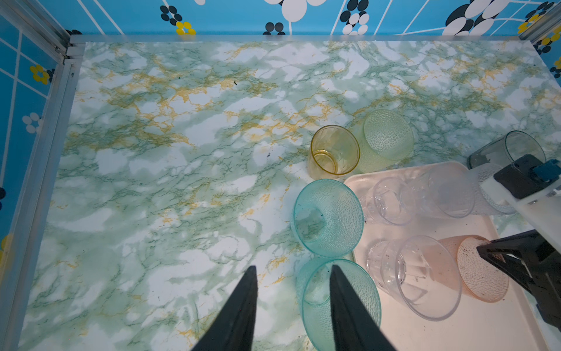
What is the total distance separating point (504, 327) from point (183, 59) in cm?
70.3

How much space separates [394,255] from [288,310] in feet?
0.534

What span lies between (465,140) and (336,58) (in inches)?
12.74

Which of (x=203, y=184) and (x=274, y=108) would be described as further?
(x=274, y=108)

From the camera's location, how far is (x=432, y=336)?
11.39 inches

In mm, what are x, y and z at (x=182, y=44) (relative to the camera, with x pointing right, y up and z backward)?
(-227, 225, -401)

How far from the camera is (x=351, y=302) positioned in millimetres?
71

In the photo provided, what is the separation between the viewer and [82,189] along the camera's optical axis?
293mm

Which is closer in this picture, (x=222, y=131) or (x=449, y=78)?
(x=222, y=131)

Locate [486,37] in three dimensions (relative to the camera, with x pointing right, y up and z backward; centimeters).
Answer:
(57.5, 34.9, -58.2)

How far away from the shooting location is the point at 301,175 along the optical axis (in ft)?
1.140

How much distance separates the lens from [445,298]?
0.236m

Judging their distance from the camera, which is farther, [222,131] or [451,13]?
[451,13]

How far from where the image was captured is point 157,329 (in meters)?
0.254

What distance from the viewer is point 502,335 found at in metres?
0.302

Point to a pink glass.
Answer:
[482,273]

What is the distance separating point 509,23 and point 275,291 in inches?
34.83

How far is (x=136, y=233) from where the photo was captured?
28.4 cm
